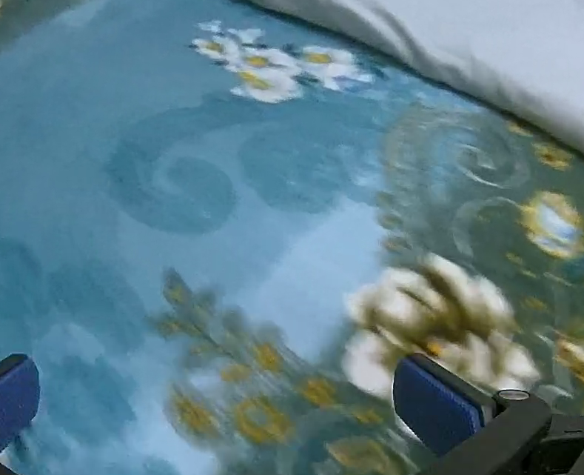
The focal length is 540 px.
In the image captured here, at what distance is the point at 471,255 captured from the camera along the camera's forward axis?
0.51m

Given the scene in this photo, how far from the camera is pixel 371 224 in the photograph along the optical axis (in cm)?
52.0

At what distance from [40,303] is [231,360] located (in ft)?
0.58

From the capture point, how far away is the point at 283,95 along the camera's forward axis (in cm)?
62.3

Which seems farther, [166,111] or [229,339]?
[166,111]

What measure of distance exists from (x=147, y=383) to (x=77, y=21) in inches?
21.26

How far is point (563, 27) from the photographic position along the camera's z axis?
0.68 m

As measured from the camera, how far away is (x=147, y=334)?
439mm

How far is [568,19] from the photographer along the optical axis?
2.278 ft

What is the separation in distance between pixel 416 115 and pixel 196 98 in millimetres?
252

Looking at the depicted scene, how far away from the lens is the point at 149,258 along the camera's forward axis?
1.582 ft

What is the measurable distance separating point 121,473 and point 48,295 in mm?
173

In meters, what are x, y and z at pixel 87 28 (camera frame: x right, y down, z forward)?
(-0.274, -0.289, 0.689)

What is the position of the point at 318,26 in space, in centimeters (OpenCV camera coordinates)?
(4.1, -28.0, 70.5)

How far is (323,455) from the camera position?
0.39 metres

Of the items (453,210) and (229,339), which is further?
(453,210)

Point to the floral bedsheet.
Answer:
(152, 187)

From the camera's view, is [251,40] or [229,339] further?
[251,40]
